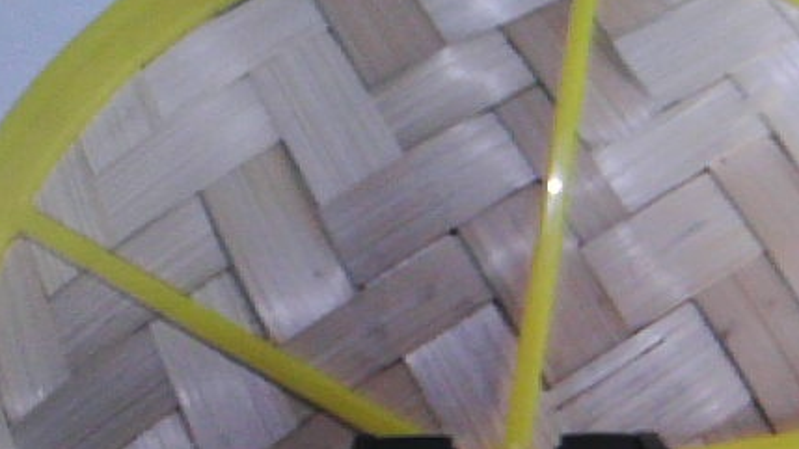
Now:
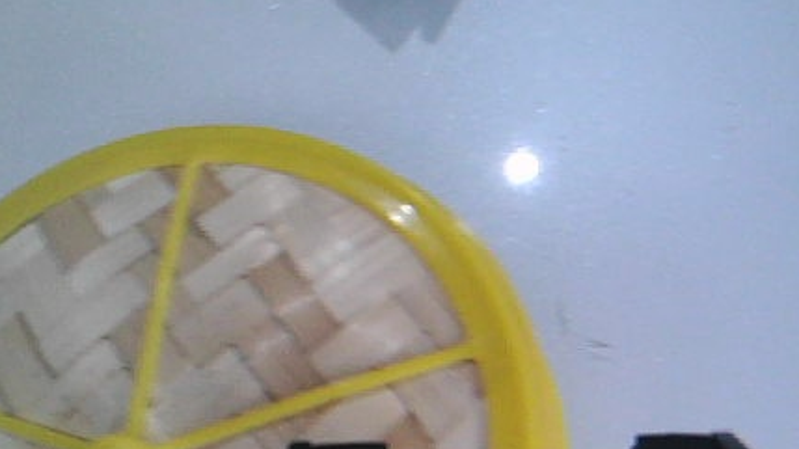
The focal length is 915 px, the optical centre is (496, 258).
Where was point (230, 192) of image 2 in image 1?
[668, 5]
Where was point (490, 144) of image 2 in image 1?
out of view
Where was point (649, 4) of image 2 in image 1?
out of view
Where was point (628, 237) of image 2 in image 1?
out of view
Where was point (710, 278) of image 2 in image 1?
out of view
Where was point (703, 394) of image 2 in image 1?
out of view
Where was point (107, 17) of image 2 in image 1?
out of view
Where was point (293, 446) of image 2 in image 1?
on the gripper
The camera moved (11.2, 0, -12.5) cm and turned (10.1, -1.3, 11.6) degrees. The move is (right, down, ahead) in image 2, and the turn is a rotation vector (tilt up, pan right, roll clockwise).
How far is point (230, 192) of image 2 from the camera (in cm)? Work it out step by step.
In image 1: (668, 5)
Lens distortion: small
With the camera's turn undone = (668, 5) rotated by (-10.1, 1.3, -11.6) degrees = (646, 140)
Disparity in x = 646 - 230 = 416 px
Pixels from centre = 646 - 496 = 150 px
Depth = (focal length * move right - pixels from centre * move ahead) / disparity = (915 * 11.2 - 150 * (-12.5)) / 416 = (10248 - (-1875)) / 416 = 12123 / 416 = 29.1 cm
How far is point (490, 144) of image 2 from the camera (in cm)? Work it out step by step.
In image 1: out of view, so can't triangulate
Depth by eye ~ 47.5 cm
